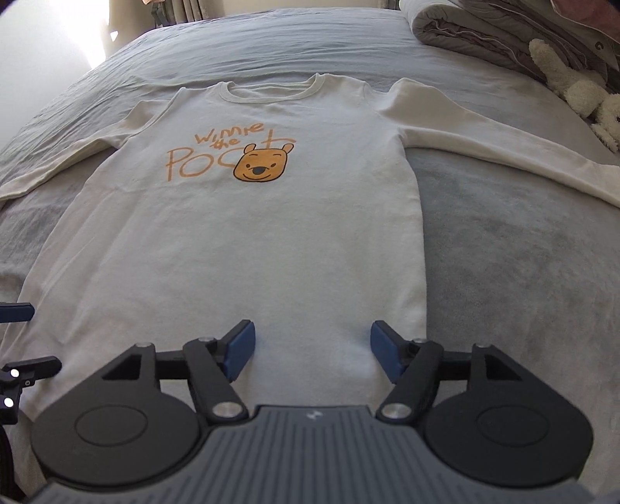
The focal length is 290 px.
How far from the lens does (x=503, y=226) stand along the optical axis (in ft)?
0.632

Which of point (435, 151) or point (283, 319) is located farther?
point (435, 151)

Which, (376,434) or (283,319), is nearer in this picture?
(376,434)

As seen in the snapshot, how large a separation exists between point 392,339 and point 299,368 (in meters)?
0.061

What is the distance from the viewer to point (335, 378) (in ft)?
0.463

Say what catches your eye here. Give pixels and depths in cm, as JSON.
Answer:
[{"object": "grey bedspread", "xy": [503, 240], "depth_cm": 18.5}, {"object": "cream long-sleeved shirt", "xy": [248, 240], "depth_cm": 19.5}]

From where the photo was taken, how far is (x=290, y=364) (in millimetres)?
147

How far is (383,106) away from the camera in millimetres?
290

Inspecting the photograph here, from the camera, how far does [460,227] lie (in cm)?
19.4

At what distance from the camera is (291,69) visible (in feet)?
1.314

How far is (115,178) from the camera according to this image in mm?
258

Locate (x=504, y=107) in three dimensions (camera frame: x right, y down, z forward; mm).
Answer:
(291, -227, 320)

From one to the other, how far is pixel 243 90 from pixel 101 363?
371 millimetres

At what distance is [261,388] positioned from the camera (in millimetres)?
139

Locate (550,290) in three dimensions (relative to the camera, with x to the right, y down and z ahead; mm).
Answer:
(177, 24, 158)

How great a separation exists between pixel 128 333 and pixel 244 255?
97 mm

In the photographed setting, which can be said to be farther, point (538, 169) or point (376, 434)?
point (538, 169)

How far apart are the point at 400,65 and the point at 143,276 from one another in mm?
494
